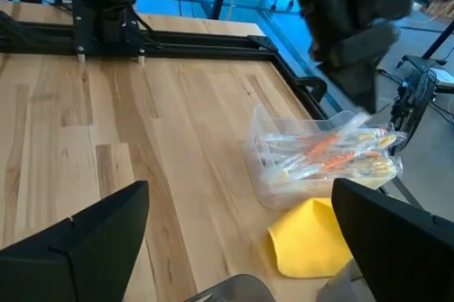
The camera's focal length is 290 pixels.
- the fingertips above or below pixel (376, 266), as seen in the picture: Above
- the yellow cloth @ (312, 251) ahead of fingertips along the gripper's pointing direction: 20 centimetres
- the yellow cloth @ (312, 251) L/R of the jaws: Right
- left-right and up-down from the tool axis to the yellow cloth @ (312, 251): Right by 11 centimetres / down by 21 centimetres
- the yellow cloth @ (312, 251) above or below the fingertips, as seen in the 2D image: Below
